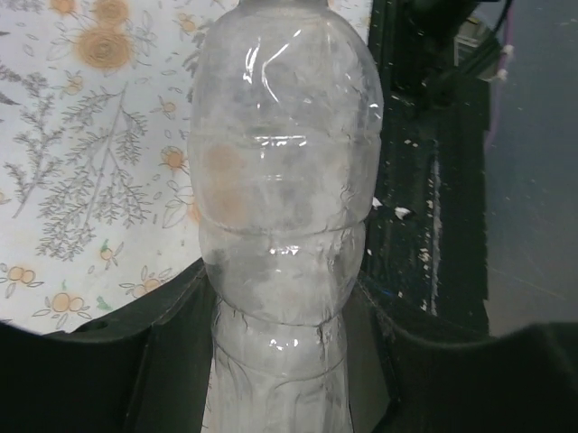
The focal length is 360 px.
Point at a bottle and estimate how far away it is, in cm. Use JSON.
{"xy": [280, 216], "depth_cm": 9.4}
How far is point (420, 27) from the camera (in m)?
0.38
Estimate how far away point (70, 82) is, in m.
0.29
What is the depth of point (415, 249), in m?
0.32
